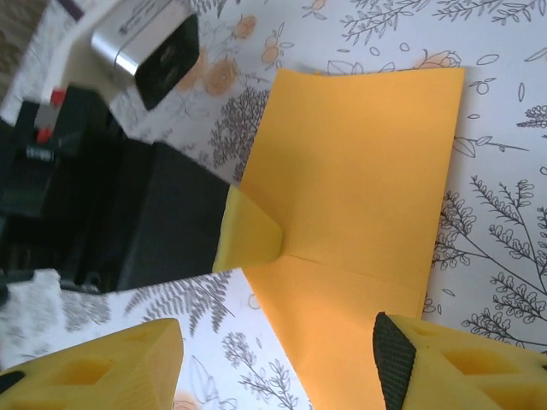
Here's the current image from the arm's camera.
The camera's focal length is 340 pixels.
Distance from the claw tips to the thin orange-yellow paper sheet at pixel (346, 168) is estimated at 97 mm.
